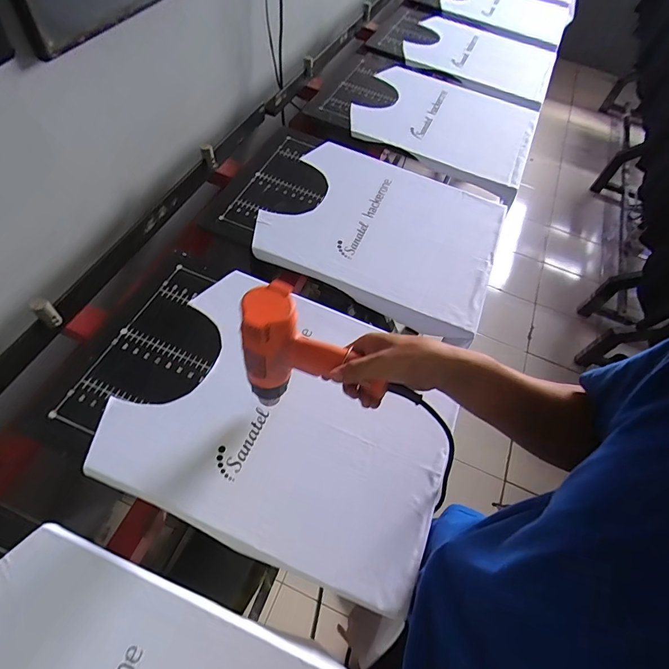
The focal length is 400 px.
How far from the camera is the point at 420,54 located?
4.630 ft

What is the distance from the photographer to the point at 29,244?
28.14 inches

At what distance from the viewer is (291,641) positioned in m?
0.49

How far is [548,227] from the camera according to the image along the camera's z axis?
8.428ft

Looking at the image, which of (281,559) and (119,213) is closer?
(281,559)

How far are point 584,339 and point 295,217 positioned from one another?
178.9 cm

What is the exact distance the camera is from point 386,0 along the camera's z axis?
1713mm

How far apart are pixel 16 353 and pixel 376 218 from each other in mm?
712

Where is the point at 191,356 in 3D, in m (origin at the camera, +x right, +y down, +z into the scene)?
(-0.236, 0.036, 0.660)

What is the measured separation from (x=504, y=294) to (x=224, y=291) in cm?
177.7

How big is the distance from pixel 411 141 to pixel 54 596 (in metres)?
1.23

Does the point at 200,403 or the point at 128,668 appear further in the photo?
the point at 200,403

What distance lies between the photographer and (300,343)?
1.511 ft

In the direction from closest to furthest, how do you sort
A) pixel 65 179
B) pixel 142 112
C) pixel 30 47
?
pixel 30 47, pixel 65 179, pixel 142 112

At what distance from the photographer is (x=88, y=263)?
766 mm

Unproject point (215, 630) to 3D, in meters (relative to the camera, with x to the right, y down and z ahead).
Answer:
(-0.140, 0.350, 0.473)

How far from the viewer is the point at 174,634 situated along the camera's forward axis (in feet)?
1.53

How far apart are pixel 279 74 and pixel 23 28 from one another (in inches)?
29.43

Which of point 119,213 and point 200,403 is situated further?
point 119,213

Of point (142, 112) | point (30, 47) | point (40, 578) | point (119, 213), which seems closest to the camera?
point (40, 578)

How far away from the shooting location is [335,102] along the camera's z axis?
1.15m

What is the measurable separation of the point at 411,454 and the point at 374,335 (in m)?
0.26

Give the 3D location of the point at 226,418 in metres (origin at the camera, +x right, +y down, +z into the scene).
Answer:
(-0.167, 0.129, 0.617)
